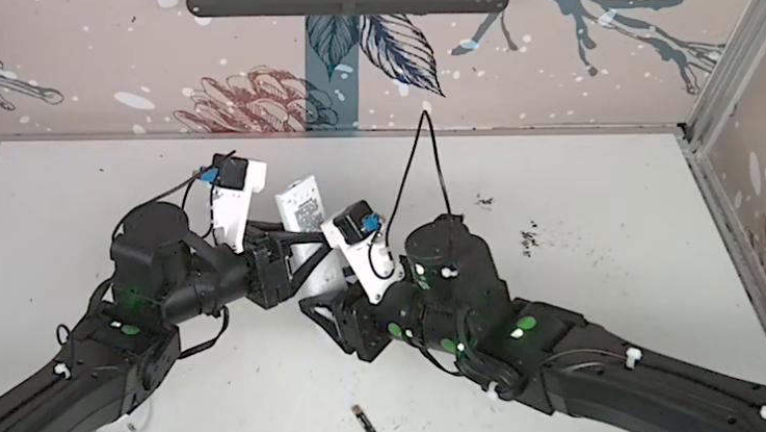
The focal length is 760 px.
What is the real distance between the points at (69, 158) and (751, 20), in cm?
106.5
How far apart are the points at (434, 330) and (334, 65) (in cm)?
62.2
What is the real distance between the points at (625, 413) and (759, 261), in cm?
72.7
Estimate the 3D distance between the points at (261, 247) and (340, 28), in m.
0.55
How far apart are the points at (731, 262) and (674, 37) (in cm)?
34.7
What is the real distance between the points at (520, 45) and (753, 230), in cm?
44.7
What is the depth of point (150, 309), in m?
0.67
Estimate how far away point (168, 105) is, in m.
1.27
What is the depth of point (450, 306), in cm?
63.5
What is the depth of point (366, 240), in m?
0.70
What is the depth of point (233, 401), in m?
0.97
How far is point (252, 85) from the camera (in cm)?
123.4
